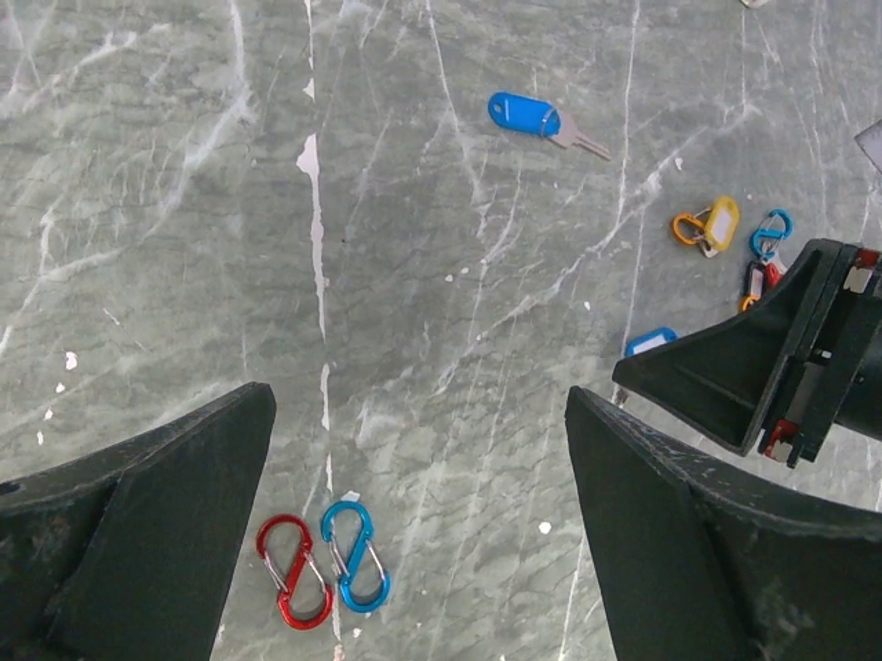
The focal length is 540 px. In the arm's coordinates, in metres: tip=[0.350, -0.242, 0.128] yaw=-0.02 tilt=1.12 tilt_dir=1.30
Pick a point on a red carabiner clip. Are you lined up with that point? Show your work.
Red carabiner clip: at (285, 584)
Going straight down, the gripper lands at: (332, 415)
Error right in the picture ≈ -0.018 m
Error up in the picture ≈ -0.072 m
Picture right, in the arm's axes = (cos(yaw), sin(yaw)) = (cos(-0.02), sin(-0.02)) = (1.000, -0.020)
Picture up, in the arm's axes = (-sin(yaw), cos(yaw)) = (0.020, 1.000)
Move = error right × picture right + error up × picture up = -0.018 × (1.000, -0.020) + (-0.072) × (0.020, 1.000) = (-0.019, -0.072) m
Goal = tip + move = (0.350, -0.242) + (-0.019, -0.072) = (0.331, -0.314) m
Length of the move = √((-0.019)² + (-0.072)²) = 0.074 m
Lined up (within 0.02 m)? 0.074 ≥ 0.02, so no
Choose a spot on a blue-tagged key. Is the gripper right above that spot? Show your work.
Blue-tagged key: at (518, 113)
Going straight down, the gripper lands at: (332, 415)
Error right in the picture ≈ 0.099 m
Error up in the picture ≈ 0.177 m
Picture right, in the arm's axes = (cos(yaw), sin(yaw)) = (cos(-0.02), sin(-0.02)) = (1.000, -0.020)
Picture up, in the arm's axes = (-sin(yaw), cos(yaw)) = (0.020, 1.000)
Move = error right × picture right + error up × picture up = 0.099 × (1.000, -0.020) + 0.177 × (0.020, 1.000) = (0.103, 0.175) m
Goal = tip + move = (0.350, -0.242) + (0.103, 0.175) = (0.453, -0.067) m
Length of the move = √(0.103² + 0.175²) = 0.203 m
Lined up (within 0.02 m)? 0.203 ≥ 0.02, so no
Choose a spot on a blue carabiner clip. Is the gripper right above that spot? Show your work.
Blue carabiner clip: at (766, 237)
Going straight down, the gripper lands at: (332, 415)
Error right in the picture ≈ 0.325 m
Error up in the picture ≈ 0.141 m
Picture right, in the arm's axes = (cos(yaw), sin(yaw)) = (cos(-0.02), sin(-0.02)) = (1.000, -0.020)
Picture up, in the arm's axes = (-sin(yaw), cos(yaw)) = (0.020, 1.000)
Move = error right × picture right + error up × picture up = 0.325 × (1.000, -0.020) + 0.141 × (0.020, 1.000) = (0.328, 0.134) m
Goal = tip + move = (0.350, -0.242) + (0.328, 0.134) = (0.678, -0.108) m
Length of the move = √(0.328² + 0.134²) = 0.354 m
Lined up (within 0.02 m)? 0.354 ≥ 0.02, so no
